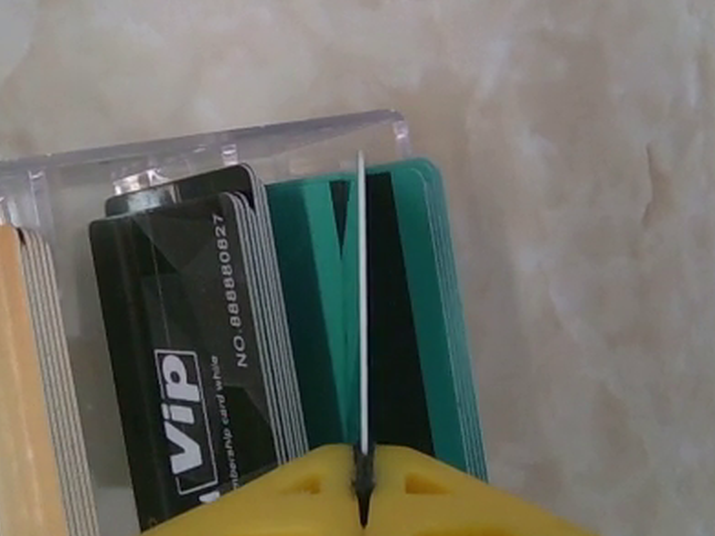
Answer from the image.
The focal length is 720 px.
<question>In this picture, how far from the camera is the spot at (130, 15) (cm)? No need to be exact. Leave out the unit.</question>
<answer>18</answer>
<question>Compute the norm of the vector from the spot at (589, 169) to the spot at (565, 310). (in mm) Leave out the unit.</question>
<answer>48</answer>
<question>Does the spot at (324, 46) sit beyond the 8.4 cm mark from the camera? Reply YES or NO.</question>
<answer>YES</answer>
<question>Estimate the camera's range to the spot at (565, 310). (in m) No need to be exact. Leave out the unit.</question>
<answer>0.23</answer>
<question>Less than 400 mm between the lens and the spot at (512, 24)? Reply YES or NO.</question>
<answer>YES</answer>
